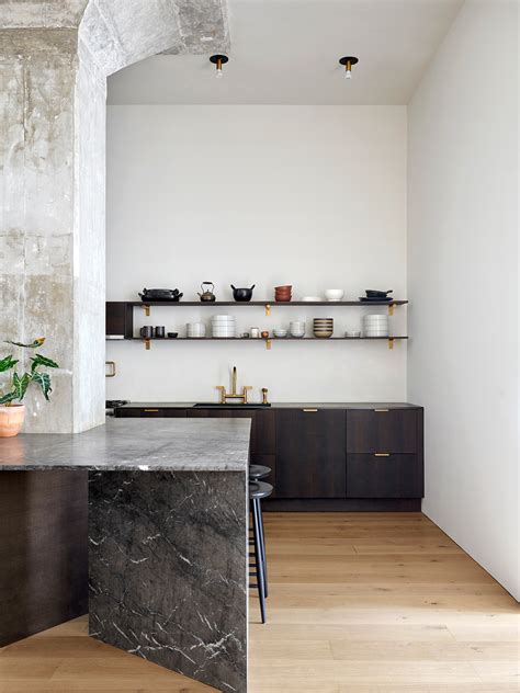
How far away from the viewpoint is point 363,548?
3760mm

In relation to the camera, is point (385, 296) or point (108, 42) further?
point (385, 296)

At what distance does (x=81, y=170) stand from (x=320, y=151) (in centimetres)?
280

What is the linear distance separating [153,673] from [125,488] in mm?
719

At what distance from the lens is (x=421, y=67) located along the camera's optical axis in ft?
15.0

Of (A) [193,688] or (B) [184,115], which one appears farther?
(B) [184,115]

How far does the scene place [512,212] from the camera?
3.07 m

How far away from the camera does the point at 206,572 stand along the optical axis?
7.29 feet

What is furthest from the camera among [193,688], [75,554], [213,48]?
[213,48]

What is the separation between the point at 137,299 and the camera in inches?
207

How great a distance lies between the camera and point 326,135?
5.24 m

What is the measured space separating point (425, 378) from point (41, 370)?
2958 mm

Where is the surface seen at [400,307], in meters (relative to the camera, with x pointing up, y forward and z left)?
(0.35, 5.21, -1.26)

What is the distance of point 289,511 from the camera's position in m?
4.66

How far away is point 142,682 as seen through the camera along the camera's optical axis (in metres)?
2.21

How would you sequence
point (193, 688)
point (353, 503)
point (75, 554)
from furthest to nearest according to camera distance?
point (353, 503), point (75, 554), point (193, 688)

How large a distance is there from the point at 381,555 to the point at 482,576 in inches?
23.8

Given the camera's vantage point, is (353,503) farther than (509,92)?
Yes

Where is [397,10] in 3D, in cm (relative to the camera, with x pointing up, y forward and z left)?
(219, 379, -90)

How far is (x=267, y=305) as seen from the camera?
5.02 metres

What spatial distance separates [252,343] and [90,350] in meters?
2.24

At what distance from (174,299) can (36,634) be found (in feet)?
9.65

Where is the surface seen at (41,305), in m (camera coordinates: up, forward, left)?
(0.21, 2.92, 1.10)
